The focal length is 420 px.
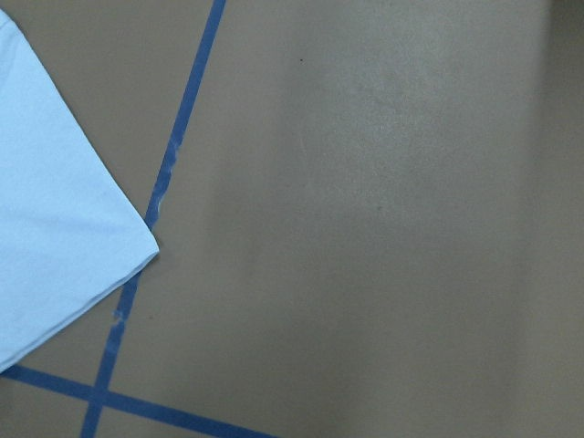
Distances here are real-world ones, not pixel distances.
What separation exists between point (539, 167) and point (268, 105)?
199 millimetres

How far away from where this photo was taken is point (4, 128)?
1.063 feet

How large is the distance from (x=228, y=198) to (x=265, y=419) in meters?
0.15

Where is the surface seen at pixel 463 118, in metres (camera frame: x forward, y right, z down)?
(0.306, 0.123, -0.072)

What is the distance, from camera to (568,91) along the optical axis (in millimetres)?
306

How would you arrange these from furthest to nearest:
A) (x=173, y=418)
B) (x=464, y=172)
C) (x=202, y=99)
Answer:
(x=202, y=99) > (x=464, y=172) > (x=173, y=418)

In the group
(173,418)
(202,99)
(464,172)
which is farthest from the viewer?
(202,99)

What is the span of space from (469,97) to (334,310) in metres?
0.18

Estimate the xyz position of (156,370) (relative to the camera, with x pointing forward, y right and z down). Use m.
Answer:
(0.282, -0.091, 0.103)

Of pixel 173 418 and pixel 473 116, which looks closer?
pixel 173 418

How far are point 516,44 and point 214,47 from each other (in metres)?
0.23

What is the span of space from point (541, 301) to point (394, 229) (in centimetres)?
10.7

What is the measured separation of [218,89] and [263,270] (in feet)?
0.46

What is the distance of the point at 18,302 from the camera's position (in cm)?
29.5

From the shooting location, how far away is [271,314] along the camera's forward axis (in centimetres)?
28.6

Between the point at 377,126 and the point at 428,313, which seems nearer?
the point at 428,313

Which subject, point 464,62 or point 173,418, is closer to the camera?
point 173,418

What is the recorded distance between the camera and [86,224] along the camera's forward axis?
30.5 cm

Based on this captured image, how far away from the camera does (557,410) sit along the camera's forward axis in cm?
26.7

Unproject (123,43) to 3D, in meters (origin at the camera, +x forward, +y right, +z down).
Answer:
(0.333, -0.134, -0.138)

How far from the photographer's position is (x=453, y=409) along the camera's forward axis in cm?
27.0

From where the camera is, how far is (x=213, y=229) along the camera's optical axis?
0.30m

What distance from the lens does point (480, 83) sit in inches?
12.24
